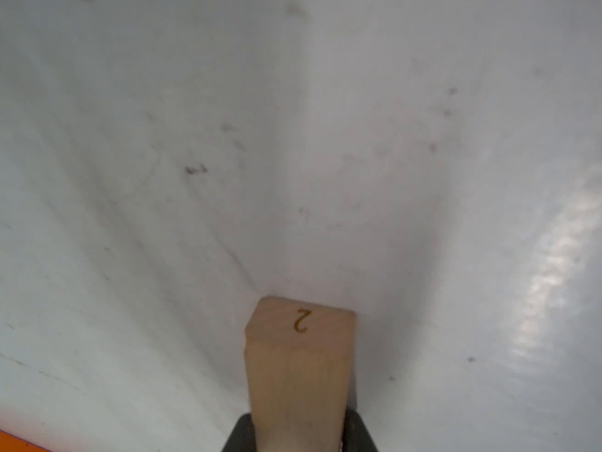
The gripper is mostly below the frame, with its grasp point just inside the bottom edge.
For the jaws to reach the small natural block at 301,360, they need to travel 0 millimetres left, 39 millimetres up and 13 millimetres back.
